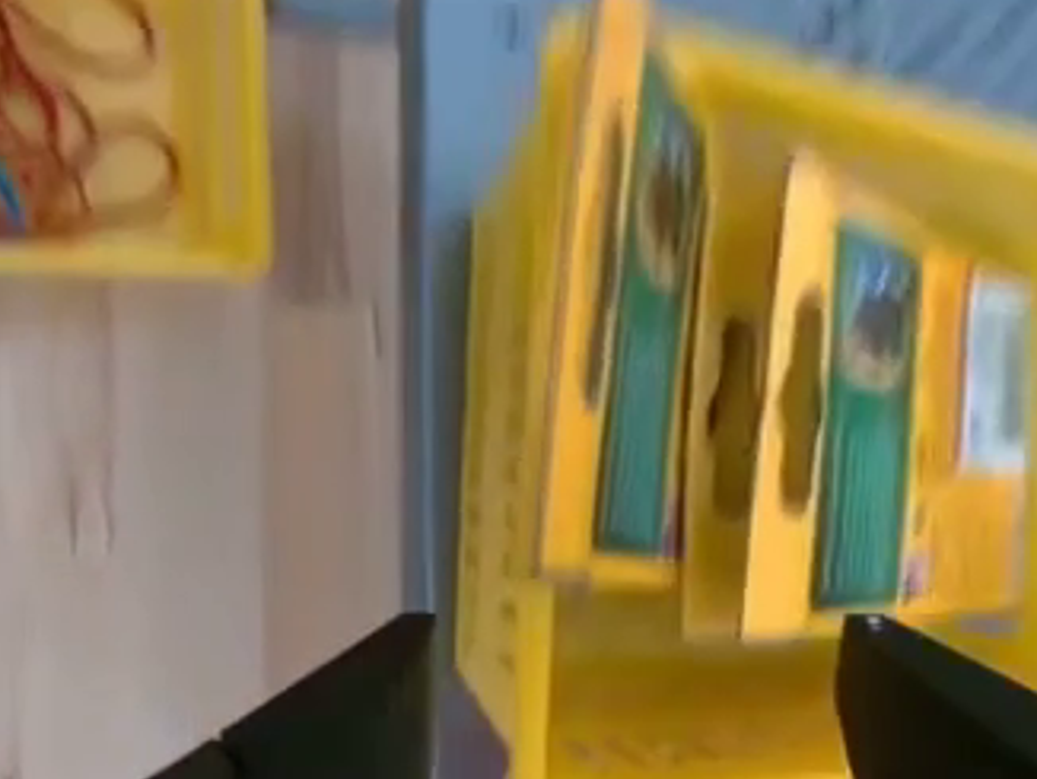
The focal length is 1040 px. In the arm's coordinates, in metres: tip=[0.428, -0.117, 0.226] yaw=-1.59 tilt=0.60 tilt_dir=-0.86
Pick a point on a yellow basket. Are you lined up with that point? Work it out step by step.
Yellow basket: pixel (663, 732)
Where the gripper would land if lowered vertically: (222, 558)
Error right in the picture ≈ 0.033 m
Error up in the picture ≈ -0.019 m
Picture right, in the arm's axes = (cos(yaw), sin(yaw)) = (cos(-1.59), sin(-1.59)) = (-0.019, -1.000)
Picture up, in the arm's axes = (-sin(yaw), cos(yaw)) = (1.000, -0.019)
Move = error right × picture right + error up × picture up = 0.033 × (-0.019, -1.000) + (-0.019) × (1.000, -0.019) = (-0.020, -0.033) m
Target = tip + move = (0.428, -0.117) + (-0.020, -0.033) = (0.408, -0.150) m
Distance to move = √((-0.020)² + (-0.033)²) = 0.039 m
Lined up (within 0.02 m)? 0.039 ≥ 0.02, so no
